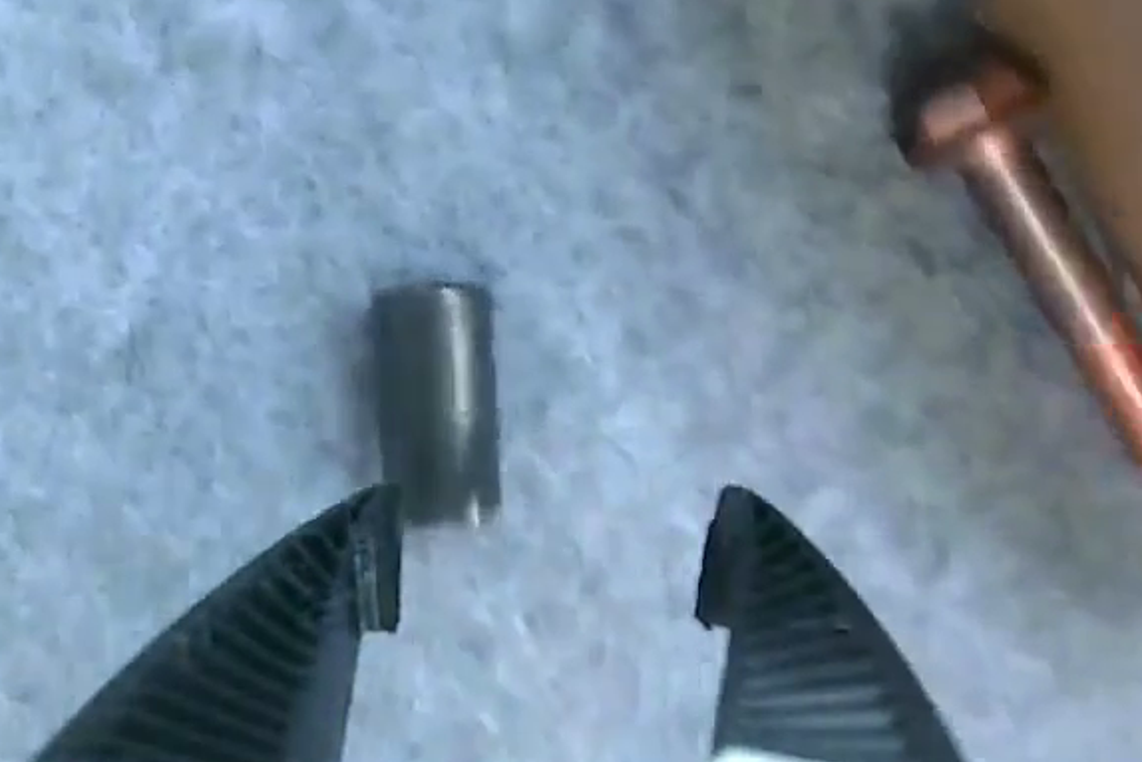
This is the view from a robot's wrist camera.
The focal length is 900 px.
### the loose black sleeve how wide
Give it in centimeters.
1.9 cm.

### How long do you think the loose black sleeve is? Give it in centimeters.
3.7 cm.

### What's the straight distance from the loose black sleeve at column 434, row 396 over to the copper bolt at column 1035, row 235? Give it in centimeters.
9.4 cm.

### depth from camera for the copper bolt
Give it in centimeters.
13.7 cm.

